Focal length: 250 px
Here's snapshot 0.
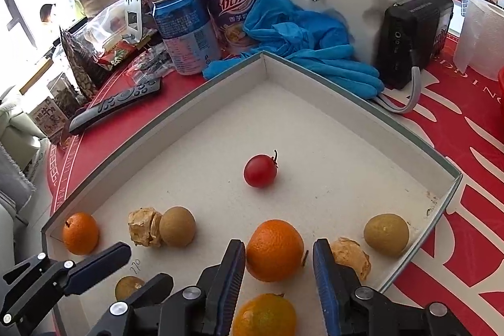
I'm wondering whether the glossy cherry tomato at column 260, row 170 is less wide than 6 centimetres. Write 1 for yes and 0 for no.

1

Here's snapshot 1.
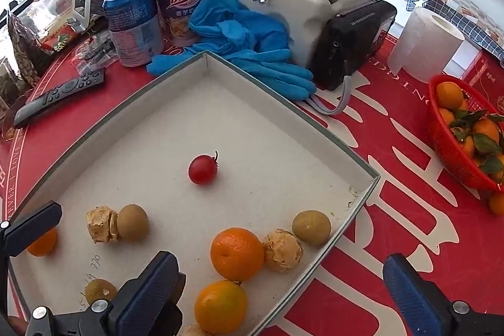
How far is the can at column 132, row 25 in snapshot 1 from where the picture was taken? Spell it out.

Nineteen centimetres

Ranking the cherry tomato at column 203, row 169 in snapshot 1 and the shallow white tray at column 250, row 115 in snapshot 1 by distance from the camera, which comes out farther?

The shallow white tray

